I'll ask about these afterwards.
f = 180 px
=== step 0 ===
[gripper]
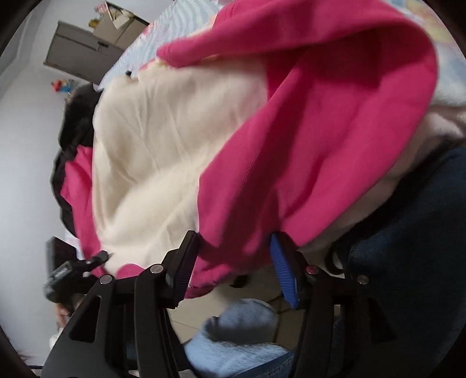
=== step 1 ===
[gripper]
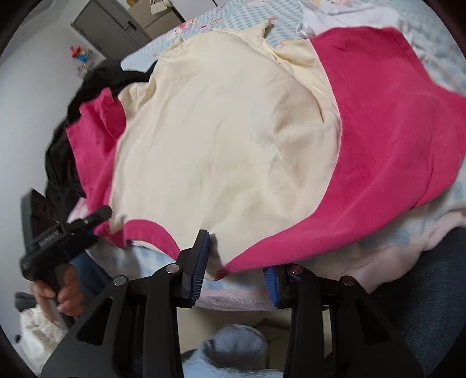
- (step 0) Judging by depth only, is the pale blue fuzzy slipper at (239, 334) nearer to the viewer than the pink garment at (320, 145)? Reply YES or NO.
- NO.
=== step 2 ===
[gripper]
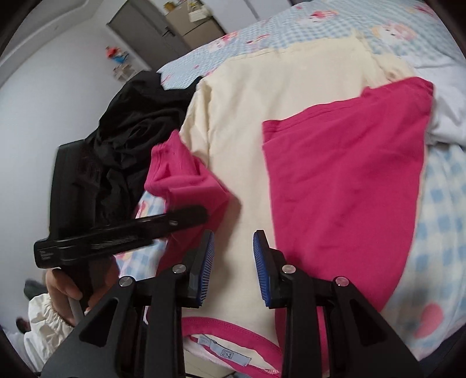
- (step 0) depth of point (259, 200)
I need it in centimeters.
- 11 cm.
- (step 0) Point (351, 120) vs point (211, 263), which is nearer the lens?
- Point (351, 120).
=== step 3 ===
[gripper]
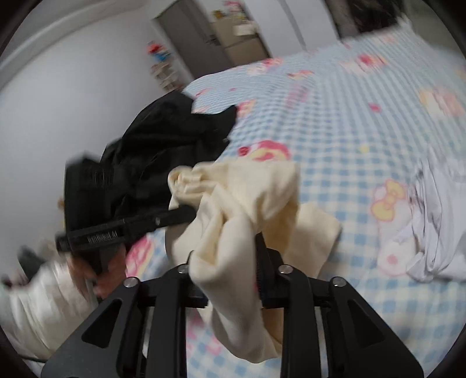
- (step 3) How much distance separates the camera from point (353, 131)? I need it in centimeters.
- 30 cm.
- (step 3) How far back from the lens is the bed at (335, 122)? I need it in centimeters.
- 35 cm.
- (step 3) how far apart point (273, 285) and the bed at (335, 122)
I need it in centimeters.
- 41 cm.
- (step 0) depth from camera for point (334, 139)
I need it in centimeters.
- 8 cm.
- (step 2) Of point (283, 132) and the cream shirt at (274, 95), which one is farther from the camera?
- The cream shirt at (274, 95).
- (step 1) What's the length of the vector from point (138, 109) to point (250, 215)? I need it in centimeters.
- 34 cm.
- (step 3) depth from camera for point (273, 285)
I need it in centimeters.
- 8 cm.
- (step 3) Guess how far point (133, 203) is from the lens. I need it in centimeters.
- 37 cm.
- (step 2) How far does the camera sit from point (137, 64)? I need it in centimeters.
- 205 cm.
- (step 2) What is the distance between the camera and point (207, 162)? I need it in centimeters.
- 28 cm.
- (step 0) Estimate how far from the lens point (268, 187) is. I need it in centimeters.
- 10 cm.
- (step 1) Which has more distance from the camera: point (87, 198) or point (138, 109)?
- Point (138, 109).
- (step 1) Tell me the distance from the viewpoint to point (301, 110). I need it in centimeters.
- 13 cm.
